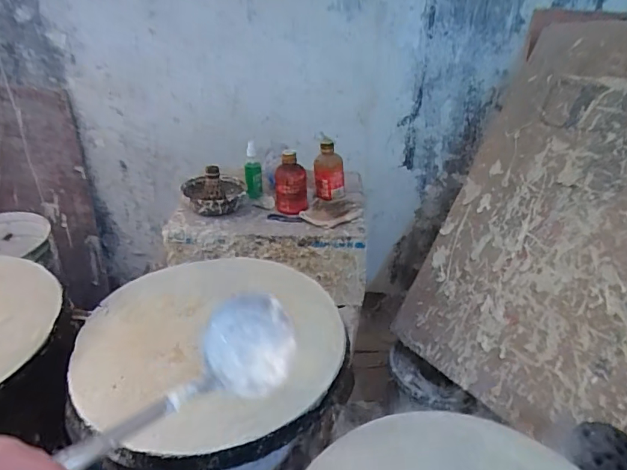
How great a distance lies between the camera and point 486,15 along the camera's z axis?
4.421 feet

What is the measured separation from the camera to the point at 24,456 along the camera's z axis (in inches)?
12.69

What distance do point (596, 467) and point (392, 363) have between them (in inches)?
25.41

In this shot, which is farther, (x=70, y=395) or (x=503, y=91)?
(x=503, y=91)

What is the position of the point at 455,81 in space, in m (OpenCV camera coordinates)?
(0.437, -0.470, 1.443)

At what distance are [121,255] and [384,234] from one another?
101.7 centimetres

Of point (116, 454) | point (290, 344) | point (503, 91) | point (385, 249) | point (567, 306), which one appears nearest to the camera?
point (290, 344)

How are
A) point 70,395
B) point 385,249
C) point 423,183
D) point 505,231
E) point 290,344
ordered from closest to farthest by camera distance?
point 290,344 < point 70,395 < point 505,231 < point 423,183 < point 385,249

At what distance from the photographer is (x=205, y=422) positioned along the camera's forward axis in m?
0.580

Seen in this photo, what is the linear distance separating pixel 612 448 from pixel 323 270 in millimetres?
597

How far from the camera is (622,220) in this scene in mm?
983

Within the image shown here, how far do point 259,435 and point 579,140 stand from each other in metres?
0.983

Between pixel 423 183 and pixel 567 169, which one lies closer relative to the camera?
pixel 567 169

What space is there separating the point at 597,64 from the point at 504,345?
0.704 metres

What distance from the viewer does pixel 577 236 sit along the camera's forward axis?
41.20 inches

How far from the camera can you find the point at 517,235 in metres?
1.154

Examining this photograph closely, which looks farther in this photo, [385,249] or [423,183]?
[385,249]

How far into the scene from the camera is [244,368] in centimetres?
45.0

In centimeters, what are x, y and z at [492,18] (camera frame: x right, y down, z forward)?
(51.6, -62.3, 135.2)

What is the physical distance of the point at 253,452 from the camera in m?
0.575

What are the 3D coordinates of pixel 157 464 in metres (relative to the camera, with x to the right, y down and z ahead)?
(-0.180, 0.267, 0.555)

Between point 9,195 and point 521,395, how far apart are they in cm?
174.6

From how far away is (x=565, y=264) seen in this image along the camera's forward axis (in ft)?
3.444
